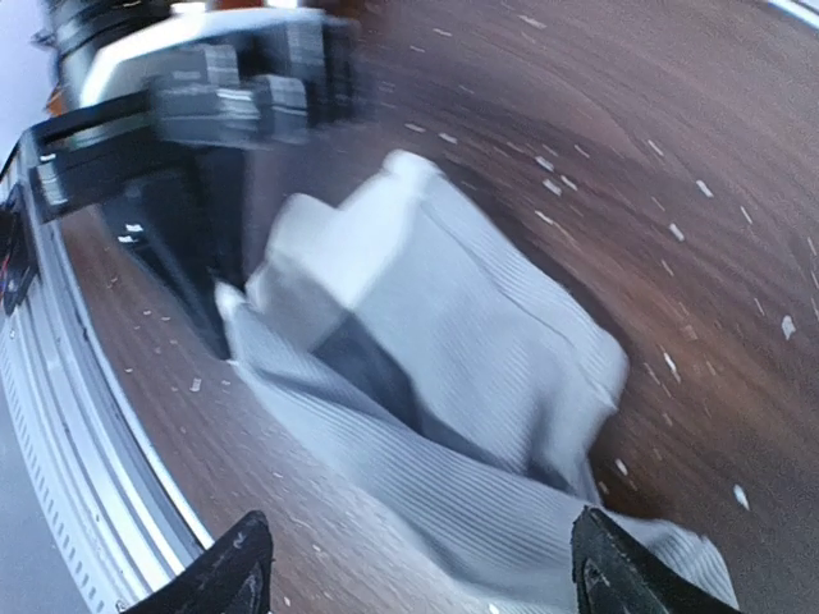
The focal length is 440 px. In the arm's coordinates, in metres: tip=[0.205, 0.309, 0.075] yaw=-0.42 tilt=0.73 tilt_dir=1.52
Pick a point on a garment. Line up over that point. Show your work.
Garment: pixel (422, 358)
Going straight down, the gripper lands at: (456, 508)
Error right in the image ≈ -0.018 m
Error up in the image ≈ 0.052 m
Image right, in the arm's axes = (cos(yaw), sin(yaw)) = (cos(-0.42), sin(-0.42)) = (0.913, -0.408)
Image up, in the arm's axes = (-sin(yaw), cos(yaw)) = (0.408, 0.913)
Move = error right × image right + error up × image up = -0.018 × (0.913, -0.408) + 0.052 × (0.408, 0.913) = (0.005, 0.055) m
New position = tip + move = (0.205, 0.309) + (0.005, 0.055) = (0.210, 0.364) m
Distance to move = √(0.005² + 0.055²) = 0.055 m
Lined up before the move (within 0.02 m)? 0.055 ≥ 0.02, so no
